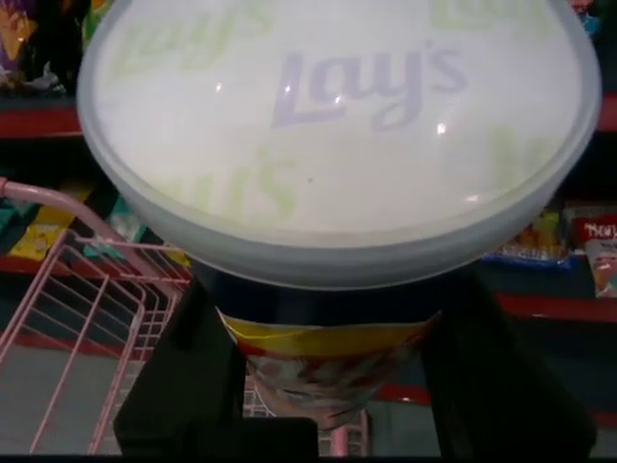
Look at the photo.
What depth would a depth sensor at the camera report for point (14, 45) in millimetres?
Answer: 615 millimetres.
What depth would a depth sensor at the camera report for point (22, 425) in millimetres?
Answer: 1247 millimetres.
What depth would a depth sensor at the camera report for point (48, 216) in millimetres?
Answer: 1049 millimetres.
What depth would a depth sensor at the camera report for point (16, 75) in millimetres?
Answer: 633 millimetres.
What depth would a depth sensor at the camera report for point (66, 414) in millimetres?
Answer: 1240 millimetres.
